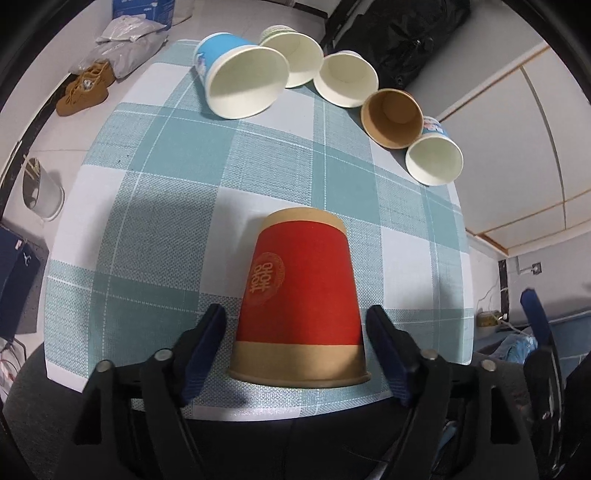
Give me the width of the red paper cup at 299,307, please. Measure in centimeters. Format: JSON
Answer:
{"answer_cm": 5.3}
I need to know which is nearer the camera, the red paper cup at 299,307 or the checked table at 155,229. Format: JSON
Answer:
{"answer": "red paper cup"}
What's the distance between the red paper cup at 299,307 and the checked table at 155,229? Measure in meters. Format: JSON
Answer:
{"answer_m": 0.105}
